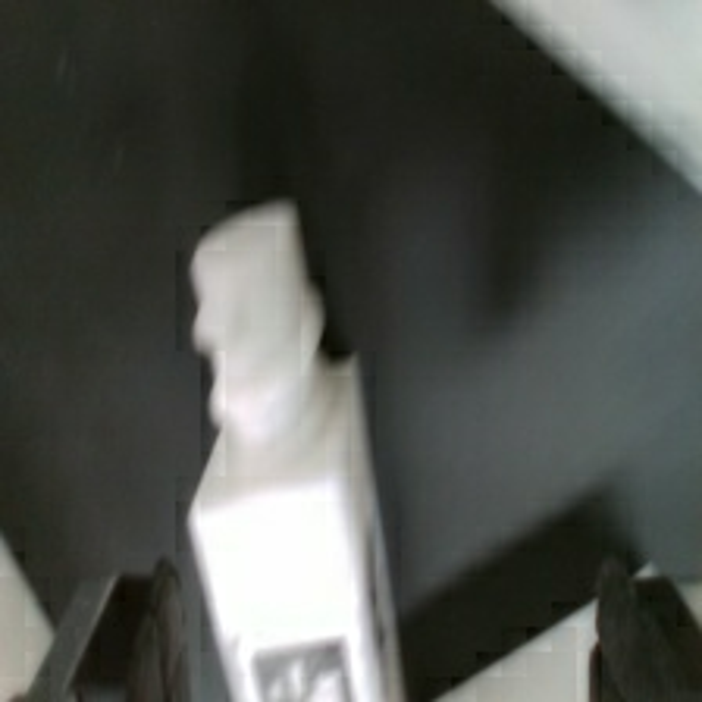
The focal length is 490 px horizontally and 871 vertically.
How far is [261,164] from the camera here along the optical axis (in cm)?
10.7

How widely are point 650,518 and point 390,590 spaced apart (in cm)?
6.4

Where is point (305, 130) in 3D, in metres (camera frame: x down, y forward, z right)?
(-0.026, 0.104, -0.011)

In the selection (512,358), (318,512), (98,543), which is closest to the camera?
(318,512)

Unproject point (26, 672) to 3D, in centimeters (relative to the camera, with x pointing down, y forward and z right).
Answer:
(5.3, 14.3, -9.5)

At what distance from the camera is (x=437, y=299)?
0.363ft

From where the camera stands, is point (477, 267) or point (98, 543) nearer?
point (477, 267)

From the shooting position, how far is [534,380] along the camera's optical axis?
0.372 ft

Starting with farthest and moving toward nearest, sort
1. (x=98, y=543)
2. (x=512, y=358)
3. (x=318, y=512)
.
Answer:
1. (x=98, y=543)
2. (x=512, y=358)
3. (x=318, y=512)

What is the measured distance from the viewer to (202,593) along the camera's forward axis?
13.4cm

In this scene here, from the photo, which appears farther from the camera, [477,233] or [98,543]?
[98,543]

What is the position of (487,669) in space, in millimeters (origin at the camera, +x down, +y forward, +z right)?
(49, 133, 35)

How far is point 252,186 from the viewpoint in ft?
0.354

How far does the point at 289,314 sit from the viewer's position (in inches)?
3.67

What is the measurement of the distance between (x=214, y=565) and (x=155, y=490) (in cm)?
4.1

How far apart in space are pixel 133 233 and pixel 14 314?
3.4 centimetres

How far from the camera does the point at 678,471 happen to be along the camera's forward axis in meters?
0.116

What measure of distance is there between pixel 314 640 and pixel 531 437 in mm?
57

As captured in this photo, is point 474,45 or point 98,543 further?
point 98,543

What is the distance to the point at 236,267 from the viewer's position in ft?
0.298

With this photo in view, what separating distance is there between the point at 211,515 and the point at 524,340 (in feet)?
0.230

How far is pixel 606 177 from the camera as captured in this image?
0.102 metres

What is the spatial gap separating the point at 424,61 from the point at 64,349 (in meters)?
0.093
